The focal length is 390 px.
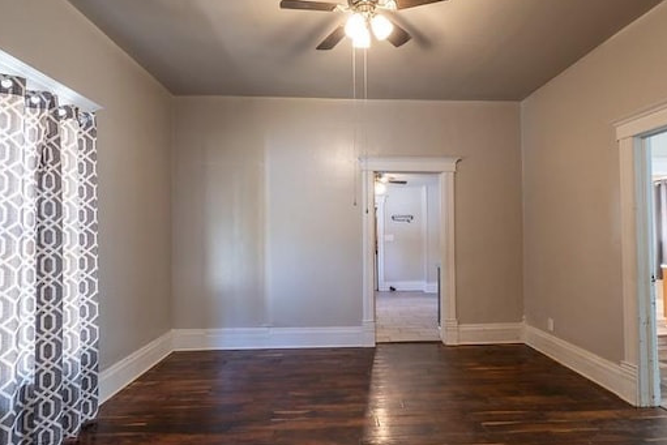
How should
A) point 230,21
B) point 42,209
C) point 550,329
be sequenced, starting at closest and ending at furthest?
point 42,209 < point 230,21 < point 550,329

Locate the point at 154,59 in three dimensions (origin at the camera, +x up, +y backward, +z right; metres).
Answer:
(1.42, -3.57, -1.55)

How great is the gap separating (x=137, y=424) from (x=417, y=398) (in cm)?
199

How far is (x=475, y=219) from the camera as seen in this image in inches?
179

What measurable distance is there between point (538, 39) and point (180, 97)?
3.64m

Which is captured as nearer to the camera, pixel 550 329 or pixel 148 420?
pixel 148 420

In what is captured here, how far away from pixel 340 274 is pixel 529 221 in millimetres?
2261

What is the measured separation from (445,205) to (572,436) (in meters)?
2.70

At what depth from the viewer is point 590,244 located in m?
3.30

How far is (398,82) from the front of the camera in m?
4.01

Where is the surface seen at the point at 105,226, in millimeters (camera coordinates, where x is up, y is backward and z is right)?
(-33, -3172, -1763)

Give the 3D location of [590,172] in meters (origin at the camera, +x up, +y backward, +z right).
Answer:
(0.43, -3.30, 2.24)

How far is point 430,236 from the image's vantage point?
9679mm

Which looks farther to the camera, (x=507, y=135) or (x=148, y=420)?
(x=507, y=135)

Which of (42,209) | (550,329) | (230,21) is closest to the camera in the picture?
(42,209)

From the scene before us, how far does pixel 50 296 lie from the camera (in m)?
2.38

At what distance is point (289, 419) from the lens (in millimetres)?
2716

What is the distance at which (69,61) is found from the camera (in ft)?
9.06

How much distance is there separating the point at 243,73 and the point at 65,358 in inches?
108

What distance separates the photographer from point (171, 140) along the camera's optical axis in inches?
177

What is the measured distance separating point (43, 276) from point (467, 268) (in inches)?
154

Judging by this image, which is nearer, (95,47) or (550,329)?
(95,47)

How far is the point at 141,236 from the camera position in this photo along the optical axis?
3771mm
